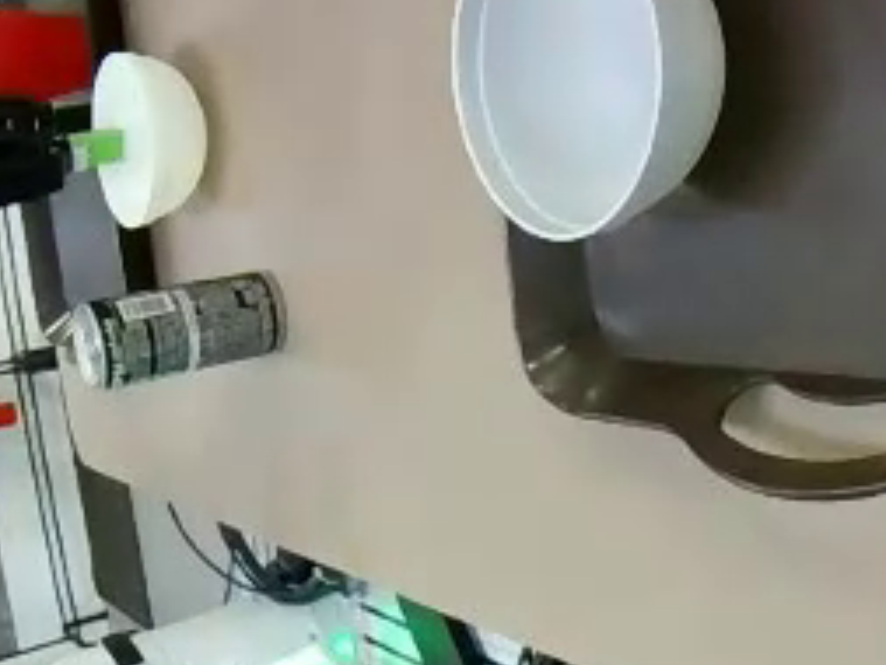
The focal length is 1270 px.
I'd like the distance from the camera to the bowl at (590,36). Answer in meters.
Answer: The camera is 0.425 meters from the bowl at (590,36).
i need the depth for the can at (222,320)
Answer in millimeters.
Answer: Maybe 705 millimeters.
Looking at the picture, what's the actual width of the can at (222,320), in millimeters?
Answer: Something like 50 millimeters.
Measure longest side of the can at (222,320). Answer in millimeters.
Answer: My estimate is 124 millimeters.
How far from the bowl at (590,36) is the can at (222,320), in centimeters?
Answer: Approximately 34.2 centimeters.
